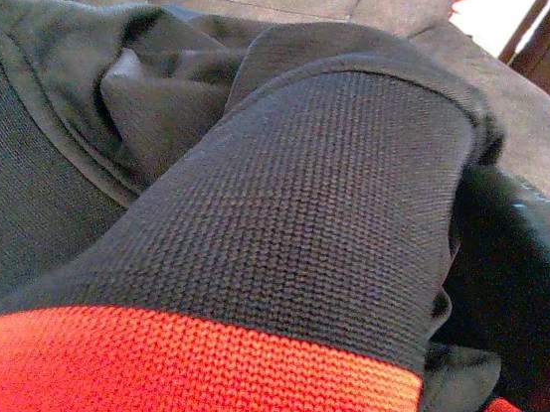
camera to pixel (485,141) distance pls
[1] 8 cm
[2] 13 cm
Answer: 1
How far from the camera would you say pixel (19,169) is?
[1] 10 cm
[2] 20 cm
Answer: 1
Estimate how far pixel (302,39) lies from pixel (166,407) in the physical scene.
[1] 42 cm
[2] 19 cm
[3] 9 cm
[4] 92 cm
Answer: 3
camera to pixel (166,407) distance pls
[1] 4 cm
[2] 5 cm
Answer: 2
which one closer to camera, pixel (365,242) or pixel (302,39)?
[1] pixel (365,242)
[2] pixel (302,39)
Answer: 1
